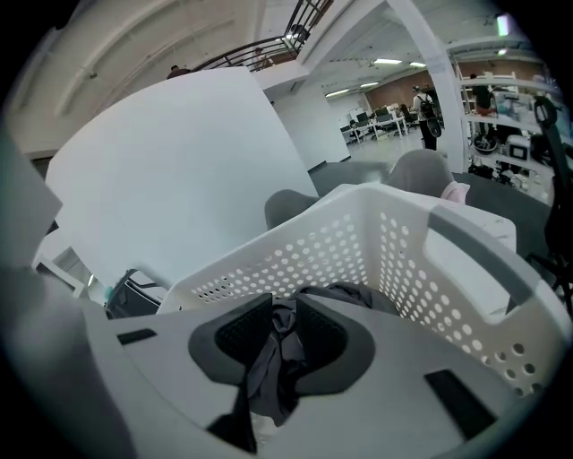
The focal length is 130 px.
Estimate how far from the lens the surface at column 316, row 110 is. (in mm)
3283
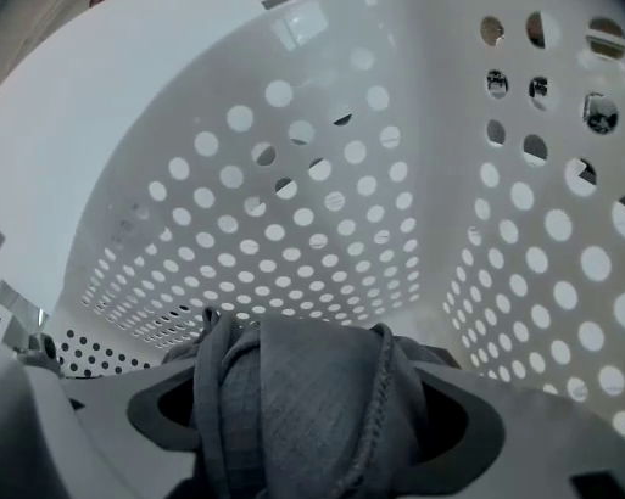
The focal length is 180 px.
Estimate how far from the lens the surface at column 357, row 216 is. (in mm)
89
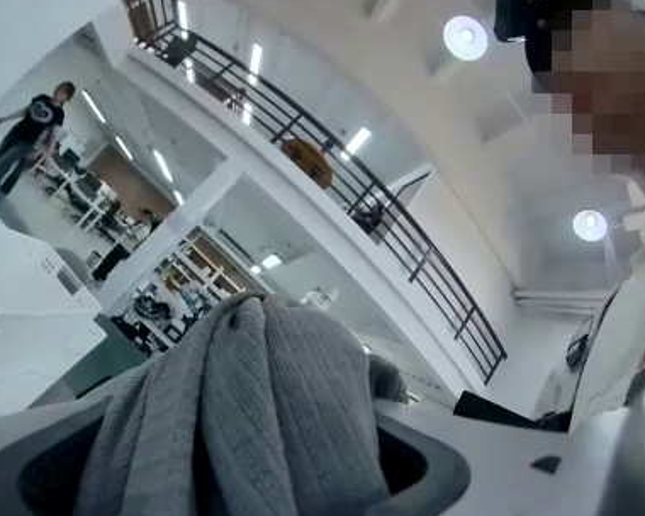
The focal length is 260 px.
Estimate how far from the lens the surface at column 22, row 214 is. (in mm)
2024
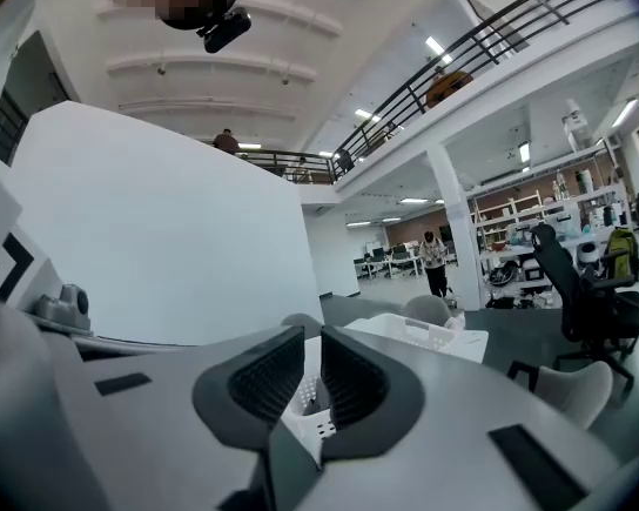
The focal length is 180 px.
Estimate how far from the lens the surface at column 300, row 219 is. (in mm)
1889
